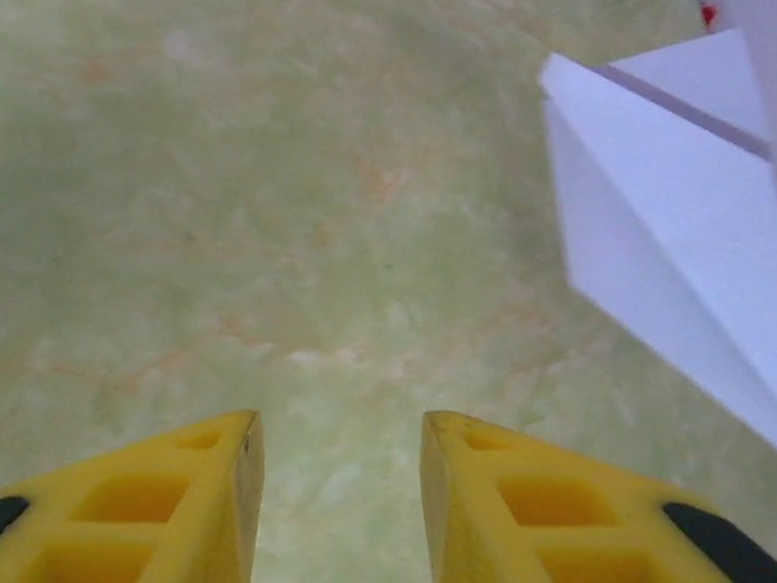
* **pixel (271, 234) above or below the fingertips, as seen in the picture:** above
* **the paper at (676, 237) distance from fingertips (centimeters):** 20.3
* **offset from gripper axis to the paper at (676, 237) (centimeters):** right: 13.5 / down: 5.4
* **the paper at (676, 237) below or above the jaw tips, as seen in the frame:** above
